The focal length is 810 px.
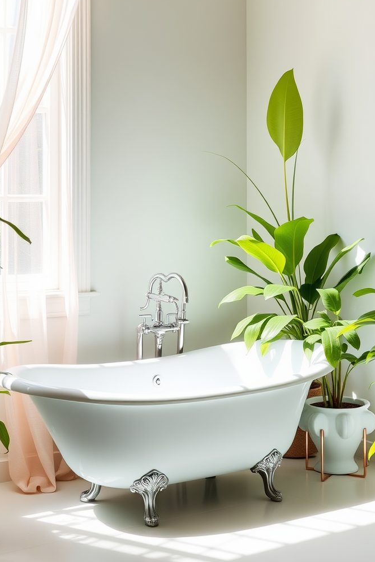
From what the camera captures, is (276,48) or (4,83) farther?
(276,48)

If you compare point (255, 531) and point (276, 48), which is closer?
point (255, 531)

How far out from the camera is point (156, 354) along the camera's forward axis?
3668 millimetres

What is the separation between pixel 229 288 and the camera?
165 inches

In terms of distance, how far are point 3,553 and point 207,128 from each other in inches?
88.3

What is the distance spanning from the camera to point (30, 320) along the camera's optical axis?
3.43 metres

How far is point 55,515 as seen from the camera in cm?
313

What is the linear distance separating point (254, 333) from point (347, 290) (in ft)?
2.02

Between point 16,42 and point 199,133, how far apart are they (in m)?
1.13

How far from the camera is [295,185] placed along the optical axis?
3.99 m

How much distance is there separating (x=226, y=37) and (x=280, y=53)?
30cm

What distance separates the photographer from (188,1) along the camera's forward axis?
394 centimetres

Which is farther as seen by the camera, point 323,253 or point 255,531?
point 323,253

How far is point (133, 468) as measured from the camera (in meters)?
2.90

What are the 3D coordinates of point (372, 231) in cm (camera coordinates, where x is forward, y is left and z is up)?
(358, -82, 22)

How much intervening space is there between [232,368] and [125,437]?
2.96 ft

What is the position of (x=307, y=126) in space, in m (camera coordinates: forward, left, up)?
(3.89, -0.58, 0.75)

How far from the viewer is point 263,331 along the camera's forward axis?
3.29 metres

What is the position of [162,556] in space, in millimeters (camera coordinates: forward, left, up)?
(2743, 85, -915)

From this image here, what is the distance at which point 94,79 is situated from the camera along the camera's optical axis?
3656mm

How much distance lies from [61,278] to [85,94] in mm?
831
